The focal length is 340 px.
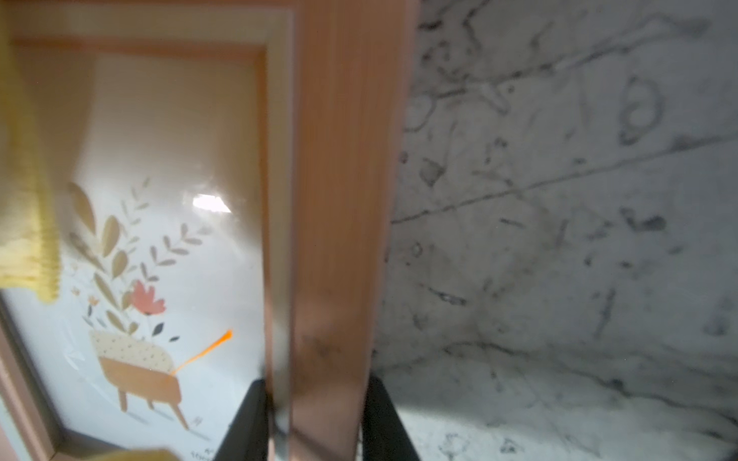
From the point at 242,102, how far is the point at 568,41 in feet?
0.176

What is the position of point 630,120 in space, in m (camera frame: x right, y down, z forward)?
(0.041, -0.017, 0.061)

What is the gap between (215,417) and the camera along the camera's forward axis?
0.105m

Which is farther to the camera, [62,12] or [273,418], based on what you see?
[273,418]

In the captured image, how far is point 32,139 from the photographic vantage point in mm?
64

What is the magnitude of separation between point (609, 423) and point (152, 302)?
0.119 meters

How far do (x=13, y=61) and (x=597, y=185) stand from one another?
11.2 cm

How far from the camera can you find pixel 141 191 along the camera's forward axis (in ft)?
0.238

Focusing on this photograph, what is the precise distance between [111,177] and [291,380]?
62 mm

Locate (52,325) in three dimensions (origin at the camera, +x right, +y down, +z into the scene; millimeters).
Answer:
(-104, 29, 98)

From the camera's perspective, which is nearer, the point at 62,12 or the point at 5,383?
the point at 62,12

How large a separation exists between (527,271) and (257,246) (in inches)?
2.23

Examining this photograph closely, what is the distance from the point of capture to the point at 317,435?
89 millimetres

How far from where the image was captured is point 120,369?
0.339ft

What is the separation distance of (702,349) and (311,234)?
8.1 cm

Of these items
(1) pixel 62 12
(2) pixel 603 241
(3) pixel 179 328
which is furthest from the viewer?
(3) pixel 179 328

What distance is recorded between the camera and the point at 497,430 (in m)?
0.098

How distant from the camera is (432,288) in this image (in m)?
0.081

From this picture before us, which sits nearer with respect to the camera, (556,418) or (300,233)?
(300,233)

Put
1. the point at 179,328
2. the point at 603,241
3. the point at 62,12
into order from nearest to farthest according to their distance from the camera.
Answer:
the point at 62,12, the point at 603,241, the point at 179,328

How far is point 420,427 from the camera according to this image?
0.103 m

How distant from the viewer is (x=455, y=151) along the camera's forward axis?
6.6 centimetres

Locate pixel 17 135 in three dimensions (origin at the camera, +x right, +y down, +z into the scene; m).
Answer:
(-0.075, -0.019, 0.061)
